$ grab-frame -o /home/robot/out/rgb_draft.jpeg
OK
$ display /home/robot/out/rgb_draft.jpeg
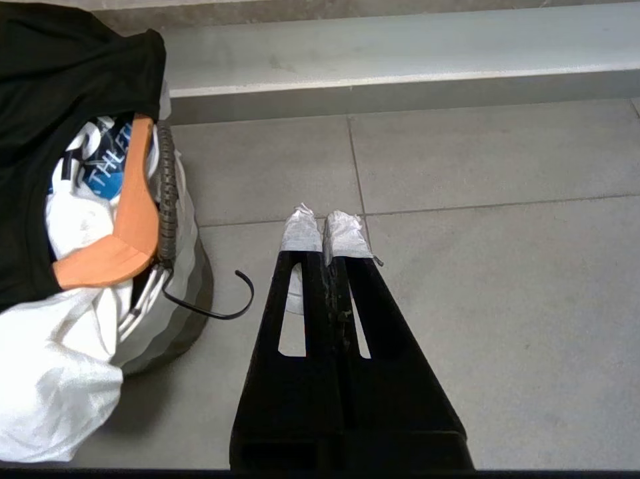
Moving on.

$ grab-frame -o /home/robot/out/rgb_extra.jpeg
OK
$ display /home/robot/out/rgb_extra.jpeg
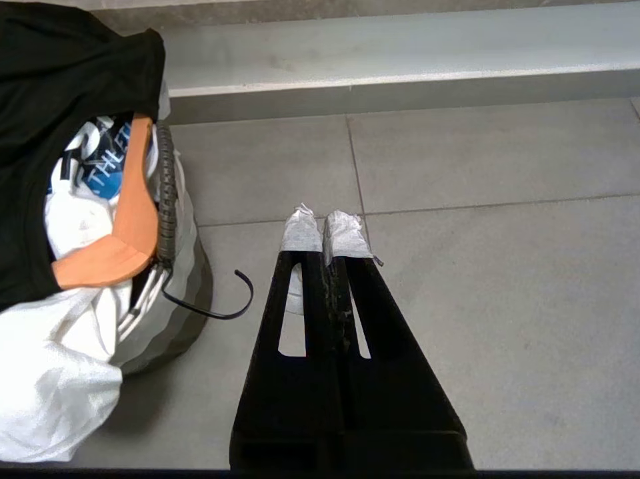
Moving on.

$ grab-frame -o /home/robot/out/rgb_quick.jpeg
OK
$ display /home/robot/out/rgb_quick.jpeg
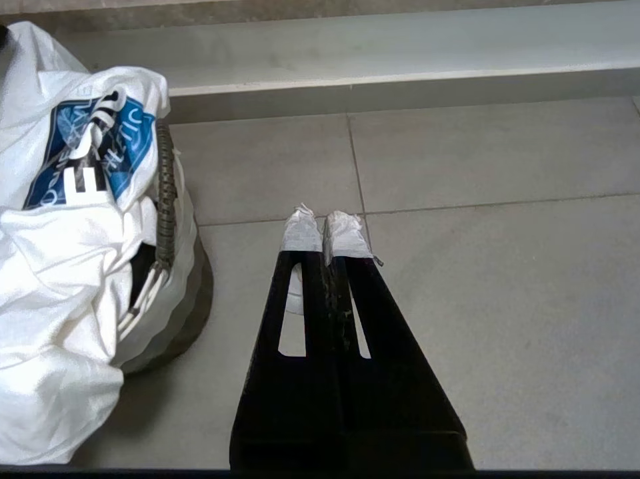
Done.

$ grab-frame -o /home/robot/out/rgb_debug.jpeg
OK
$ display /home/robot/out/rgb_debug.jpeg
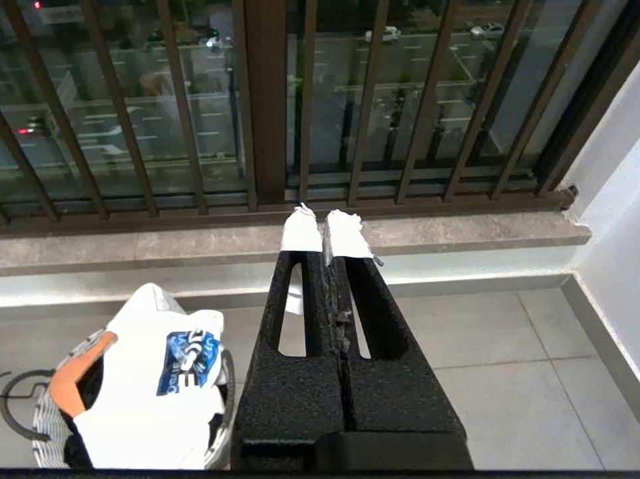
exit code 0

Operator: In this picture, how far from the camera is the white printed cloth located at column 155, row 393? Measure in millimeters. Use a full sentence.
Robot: The distance from the camera to the white printed cloth located at column 155, row 393 is 764 millimeters.
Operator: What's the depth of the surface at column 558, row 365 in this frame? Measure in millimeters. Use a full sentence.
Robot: Judging by eye, the surface at column 558, row 365 is 1237 millimeters from the camera.
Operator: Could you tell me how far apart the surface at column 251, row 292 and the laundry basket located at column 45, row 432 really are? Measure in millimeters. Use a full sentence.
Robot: The vector from the surface at column 251, row 292 to the laundry basket located at column 45, row 432 has a length of 608 millimeters.
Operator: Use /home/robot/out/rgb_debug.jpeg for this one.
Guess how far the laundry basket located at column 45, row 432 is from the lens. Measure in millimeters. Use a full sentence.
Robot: The camera sees the laundry basket located at column 45, row 432 at a depth of 759 millimeters.
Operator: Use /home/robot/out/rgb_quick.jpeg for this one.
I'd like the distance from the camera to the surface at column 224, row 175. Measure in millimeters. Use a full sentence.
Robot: The scene depth at the surface at column 224, row 175 is 812 millimeters.
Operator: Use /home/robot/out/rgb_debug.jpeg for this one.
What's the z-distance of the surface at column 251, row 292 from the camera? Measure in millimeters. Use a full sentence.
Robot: The camera sees the surface at column 251, row 292 at a depth of 1242 millimeters.
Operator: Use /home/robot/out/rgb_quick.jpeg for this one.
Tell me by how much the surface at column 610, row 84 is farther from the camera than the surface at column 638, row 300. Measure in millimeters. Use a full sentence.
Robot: Depth-wise, the surface at column 610, row 84 exceeds the surface at column 638, row 300 by 142 millimeters.
